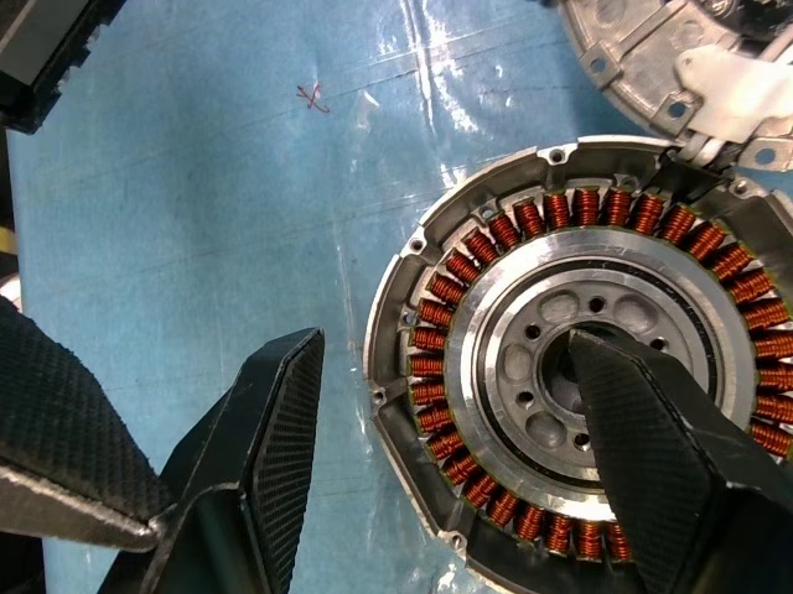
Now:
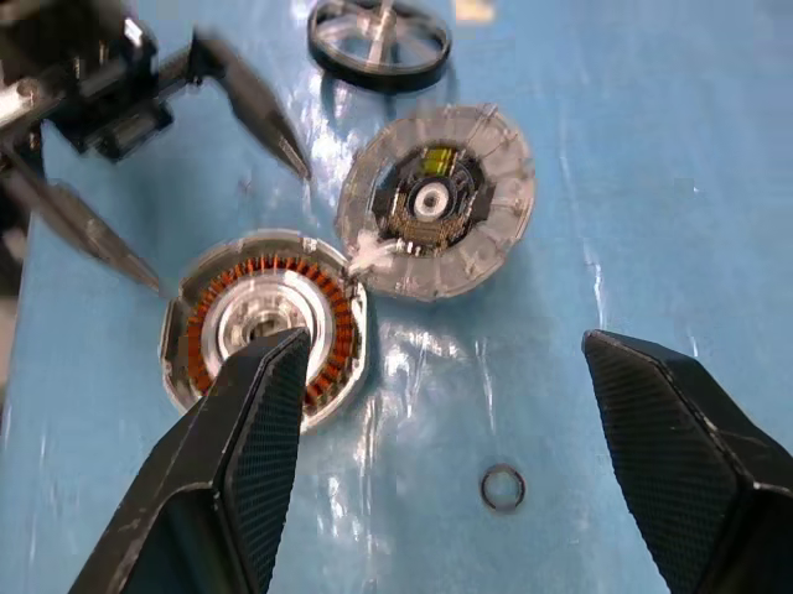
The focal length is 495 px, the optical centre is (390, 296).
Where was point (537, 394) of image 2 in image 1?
out of view
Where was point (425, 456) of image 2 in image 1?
out of view
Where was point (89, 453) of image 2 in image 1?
hidden
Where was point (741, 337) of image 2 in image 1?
out of view
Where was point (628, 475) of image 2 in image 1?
on the gripper
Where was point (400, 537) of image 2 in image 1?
out of view
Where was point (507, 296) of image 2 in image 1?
out of view
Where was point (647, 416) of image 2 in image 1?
on the gripper
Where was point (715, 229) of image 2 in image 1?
out of view
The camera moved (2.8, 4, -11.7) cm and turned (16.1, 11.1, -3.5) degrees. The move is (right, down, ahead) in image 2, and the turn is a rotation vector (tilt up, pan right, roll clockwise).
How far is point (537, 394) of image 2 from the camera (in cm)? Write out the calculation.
Match in image 1: out of view, so can't triangulate
Depth ≈ 23.7 cm
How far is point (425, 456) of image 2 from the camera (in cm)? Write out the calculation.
Match in image 1: out of view, so can't triangulate
Depth ≈ 22.9 cm
